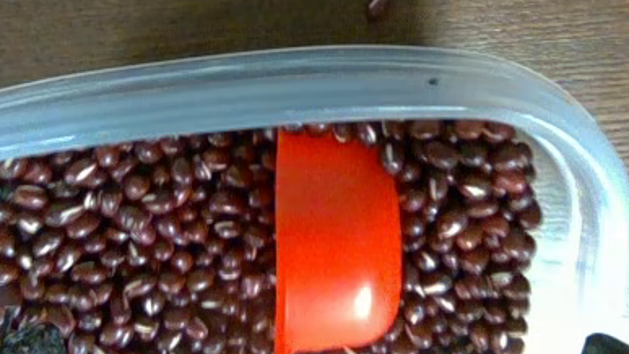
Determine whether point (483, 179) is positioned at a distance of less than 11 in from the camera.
yes

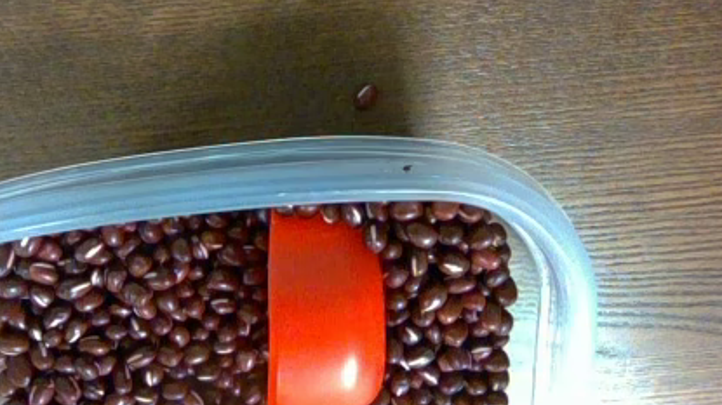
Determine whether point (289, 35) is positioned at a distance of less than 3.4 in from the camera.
no

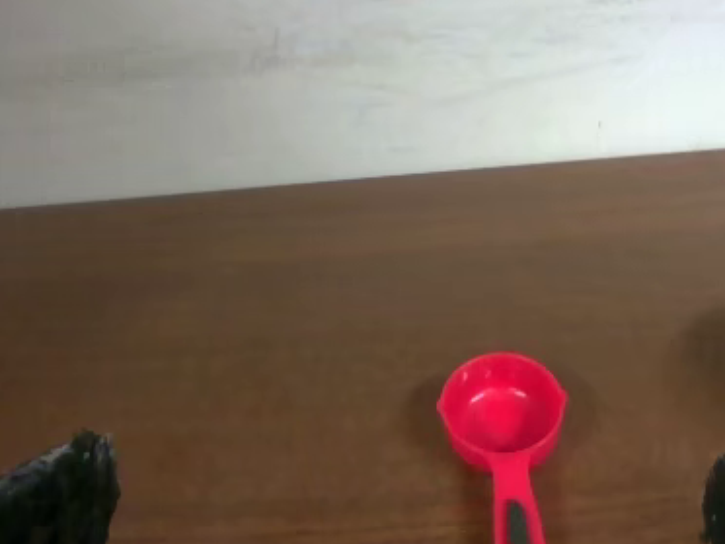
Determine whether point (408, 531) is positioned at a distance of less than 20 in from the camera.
yes

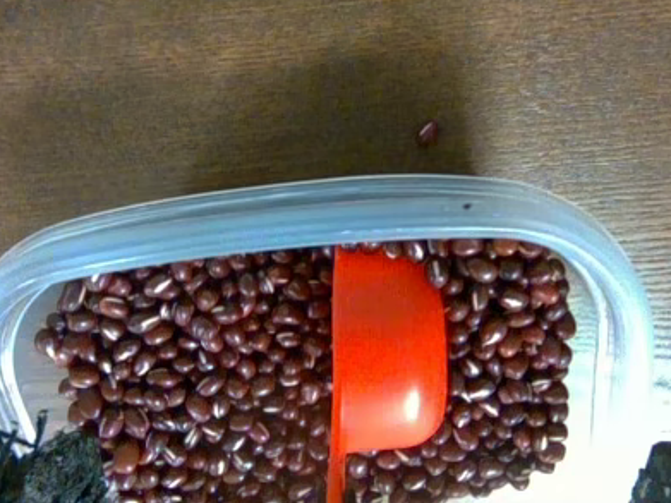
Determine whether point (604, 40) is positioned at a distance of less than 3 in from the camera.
no

